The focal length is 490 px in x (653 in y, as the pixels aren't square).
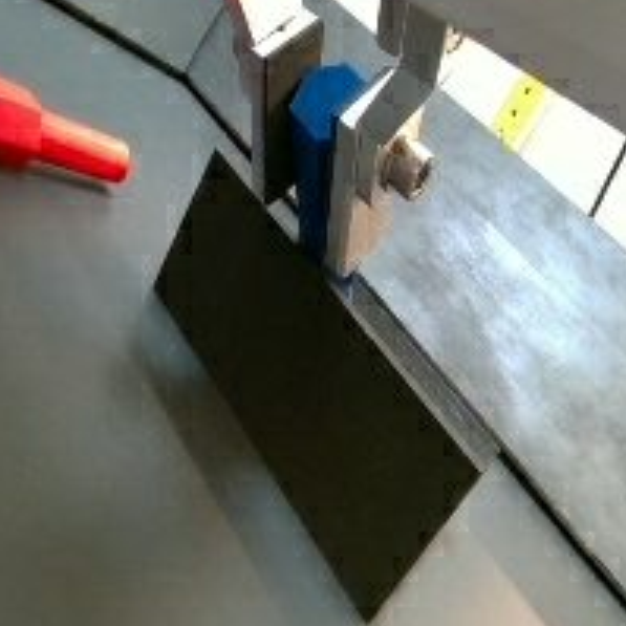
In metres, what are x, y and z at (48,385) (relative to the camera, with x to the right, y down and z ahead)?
(-0.068, 0.014, 0.122)

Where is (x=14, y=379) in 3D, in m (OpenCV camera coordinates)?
(-0.073, 0.012, 0.116)

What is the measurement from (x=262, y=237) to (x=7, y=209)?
0.086m

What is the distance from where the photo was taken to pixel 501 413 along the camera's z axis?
14.13 inches

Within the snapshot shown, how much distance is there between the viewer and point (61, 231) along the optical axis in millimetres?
172

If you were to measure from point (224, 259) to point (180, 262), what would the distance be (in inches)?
0.83

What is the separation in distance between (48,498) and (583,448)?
35.0 cm

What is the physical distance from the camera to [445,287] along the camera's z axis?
15.87 inches

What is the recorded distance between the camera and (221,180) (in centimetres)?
17.5

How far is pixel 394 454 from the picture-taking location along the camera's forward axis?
0.142m

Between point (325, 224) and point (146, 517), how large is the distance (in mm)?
79

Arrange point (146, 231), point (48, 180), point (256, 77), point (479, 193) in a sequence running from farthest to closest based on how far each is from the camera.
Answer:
point (479, 193) → point (146, 231) → point (48, 180) → point (256, 77)

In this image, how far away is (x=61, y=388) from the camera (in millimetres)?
124

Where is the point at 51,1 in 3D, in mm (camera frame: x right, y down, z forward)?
(-204, -183, 369)

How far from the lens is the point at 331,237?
0.138m

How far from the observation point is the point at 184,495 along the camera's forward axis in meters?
0.129

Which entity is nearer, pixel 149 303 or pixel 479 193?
pixel 149 303

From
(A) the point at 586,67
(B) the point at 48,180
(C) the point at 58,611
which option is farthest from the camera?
(B) the point at 48,180

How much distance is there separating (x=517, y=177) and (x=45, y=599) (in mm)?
453

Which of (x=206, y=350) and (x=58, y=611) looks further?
(x=206, y=350)

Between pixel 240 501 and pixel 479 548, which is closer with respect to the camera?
pixel 240 501

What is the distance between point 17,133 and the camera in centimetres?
16.8

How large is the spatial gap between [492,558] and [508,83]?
17.93 inches
